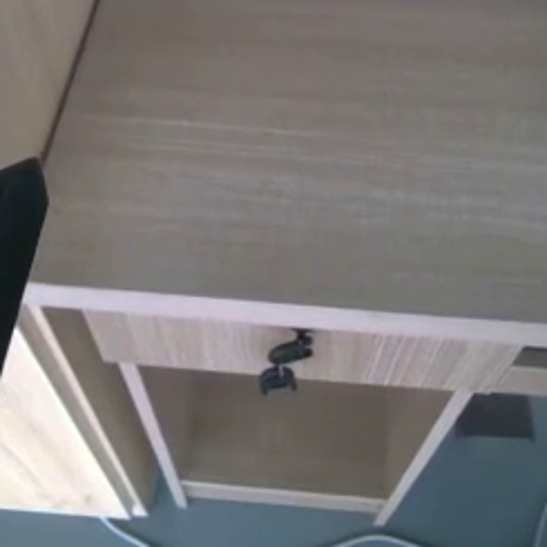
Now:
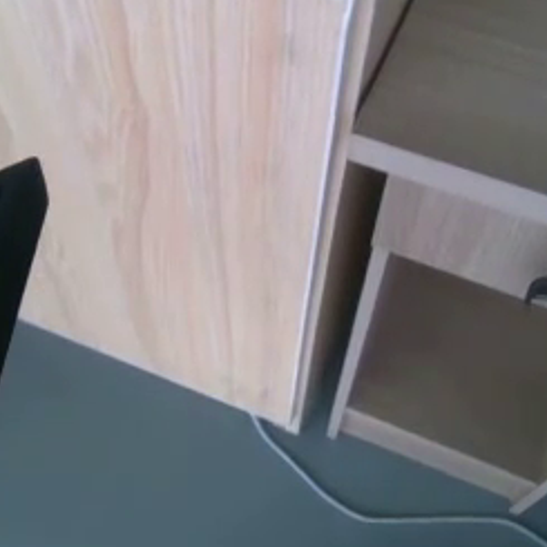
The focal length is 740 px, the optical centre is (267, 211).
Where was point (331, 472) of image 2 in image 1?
[190, 545]
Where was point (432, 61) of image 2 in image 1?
[94, 163]
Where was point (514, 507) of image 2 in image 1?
[377, 520]
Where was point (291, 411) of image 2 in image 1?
[123, 504]
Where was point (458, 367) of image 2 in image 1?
[286, 401]
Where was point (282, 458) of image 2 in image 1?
[137, 546]
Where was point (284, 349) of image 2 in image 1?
[78, 462]
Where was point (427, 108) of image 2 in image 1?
[93, 223]
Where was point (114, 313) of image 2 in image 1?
out of view
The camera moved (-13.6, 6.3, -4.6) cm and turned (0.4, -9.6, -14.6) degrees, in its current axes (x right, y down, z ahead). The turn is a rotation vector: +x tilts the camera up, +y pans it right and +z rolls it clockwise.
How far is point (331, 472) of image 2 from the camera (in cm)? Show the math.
In image 1: (190, 545)
Lens distortion: small
With the camera's turn undone = (190, 545) rotated by (-0.4, 9.6, 14.6) degrees = (231, 533)
Disparity in x = 231 − 331 = -100 px
Pixels from centre = 231 − 267 = -36 px
Depth = (focal length × move right − pixels from centre × move ahead) ÷ disparity = (740 × (-13.6) − (-36) × (-4.6)) ÷ (-100) = (-10064 − 165.6) ÷ (-100) = -10229.6 ÷ (-100) = 102.3 cm
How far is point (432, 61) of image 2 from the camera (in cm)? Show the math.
In image 1: (94, 163)
Lens distortion: small
With the camera's turn undone = (94, 163) rotated by (-0.4, 9.6, 14.6) degrees = (236, 144)
Disparity in x = 236 − 432 = -196 px
Pixels from centre = 236 − 267 = -31 px
Depth = (focal length × move right − pixels from centre × move ahead) ÷ disparity = (740 × (-13.6) − (-31) × (-4.6)) ÷ (-196) = (-10064 − 142.6) ÷ (-196) = -10206.6 ÷ (-196) = 52.1 cm
